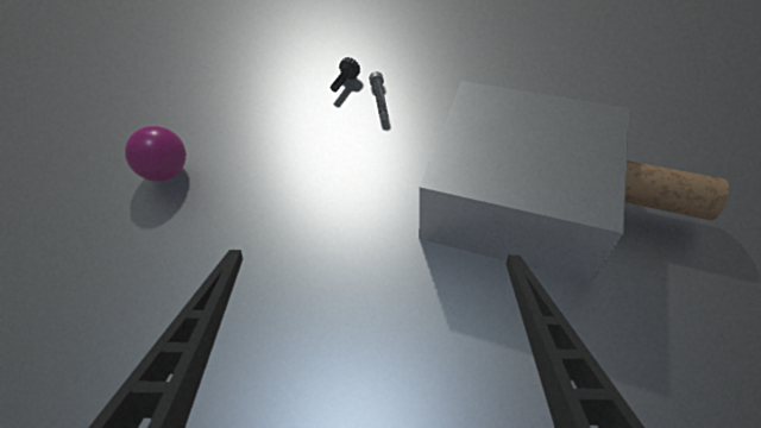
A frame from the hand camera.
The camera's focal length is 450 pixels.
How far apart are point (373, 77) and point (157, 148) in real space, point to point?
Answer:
13.1 cm
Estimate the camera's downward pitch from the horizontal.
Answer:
53°
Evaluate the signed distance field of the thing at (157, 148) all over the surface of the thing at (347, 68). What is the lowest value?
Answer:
9.2 cm
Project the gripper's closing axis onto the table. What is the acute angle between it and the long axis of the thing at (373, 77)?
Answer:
82°
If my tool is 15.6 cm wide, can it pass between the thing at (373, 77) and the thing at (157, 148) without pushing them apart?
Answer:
no
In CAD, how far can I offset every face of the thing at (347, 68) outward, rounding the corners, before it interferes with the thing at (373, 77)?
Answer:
0.8 cm
